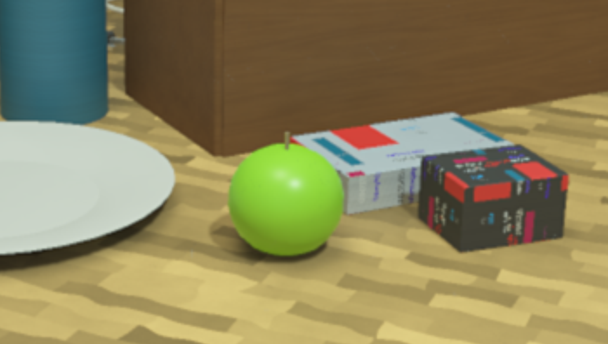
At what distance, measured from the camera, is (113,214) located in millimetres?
765

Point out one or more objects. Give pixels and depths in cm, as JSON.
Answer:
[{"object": "mug", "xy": [52, 40], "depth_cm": 91.7}, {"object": "box", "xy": [492, 197], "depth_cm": 75.1}]

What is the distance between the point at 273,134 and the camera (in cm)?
90.9

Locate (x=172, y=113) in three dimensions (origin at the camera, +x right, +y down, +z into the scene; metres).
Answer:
(-0.097, -0.043, 0.945)

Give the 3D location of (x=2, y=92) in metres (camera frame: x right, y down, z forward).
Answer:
(-0.225, -0.059, 0.950)

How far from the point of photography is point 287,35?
88.8 centimetres

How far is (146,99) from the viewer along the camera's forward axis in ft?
3.232

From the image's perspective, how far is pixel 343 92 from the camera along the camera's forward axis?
36.55 inches

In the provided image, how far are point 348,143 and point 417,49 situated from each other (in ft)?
0.437

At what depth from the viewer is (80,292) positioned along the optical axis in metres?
0.695

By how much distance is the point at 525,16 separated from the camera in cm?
99.2

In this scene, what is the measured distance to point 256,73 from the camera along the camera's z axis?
885 millimetres
